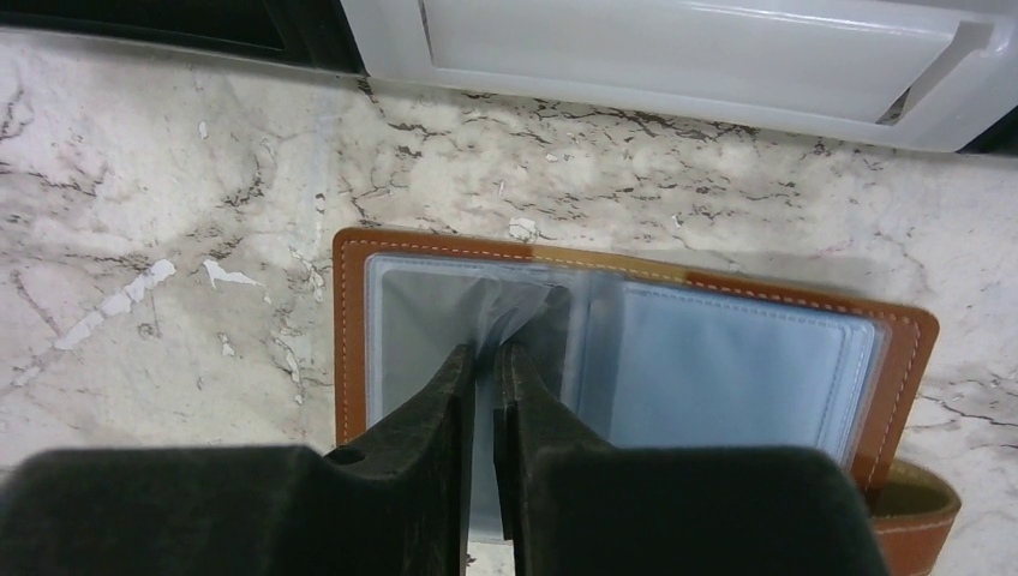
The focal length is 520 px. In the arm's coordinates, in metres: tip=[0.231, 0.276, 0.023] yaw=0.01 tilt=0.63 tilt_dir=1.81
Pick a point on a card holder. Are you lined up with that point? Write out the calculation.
Card holder: at (720, 360)
Going straight down, the gripper lands at: (496, 341)
Offset right in the picture ~ 0.065 m
Offset up in the picture ~ -0.001 m
Picture right, in the arm's axes = (cos(yaw), sin(yaw)) = (cos(0.01), sin(0.01)) = (1.000, 0.010)
Picture up, in the arm's axes = (-sin(yaw), cos(yaw)) = (-0.010, 1.000)
Move = offset right * picture right + offset up * picture up = 0.065 * (1.000, 0.010) + (-0.001) * (-0.010, 1.000) = (0.065, 0.000) m
Target = tip + move = (0.231, 0.276) + (0.065, 0.000) = (0.296, 0.276) m
Length of the move = sqrt(0.065**2 + 0.000**2) = 0.065 m
Lined up (within 0.02 m)? 0.065 >= 0.02, so no
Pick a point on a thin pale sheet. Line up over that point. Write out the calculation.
Thin pale sheet: at (510, 315)
Going straight down, the gripper lands at: (496, 341)
Offset right in the picture ~ 0.006 m
Offset up in the picture ~ 0.011 m
Picture right, in the arm's axes = (cos(yaw), sin(yaw)) = (cos(0.01), sin(0.01)) = (1.000, 0.010)
Picture up, in the arm's axes = (-sin(yaw), cos(yaw)) = (-0.010, 1.000)
Move = offset right * picture right + offset up * picture up = 0.006 * (1.000, 0.010) + 0.011 * (-0.010, 1.000) = (0.006, 0.011) m
Target = tip + move = (0.231, 0.276) + (0.006, 0.011) = (0.237, 0.287) m
Length of the move = sqrt(0.006**2 + 0.011**2) = 0.013 m
Lined up to begin with (within 0.02 m)? 0.013 < 0.02, so yes
